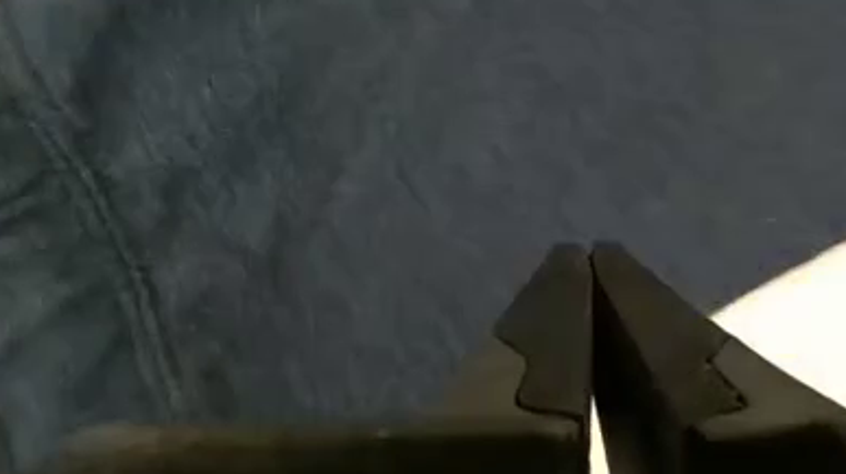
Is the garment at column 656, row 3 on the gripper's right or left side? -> right
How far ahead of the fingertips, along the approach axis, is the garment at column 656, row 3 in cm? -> 10.7
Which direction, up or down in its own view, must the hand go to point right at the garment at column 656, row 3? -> up
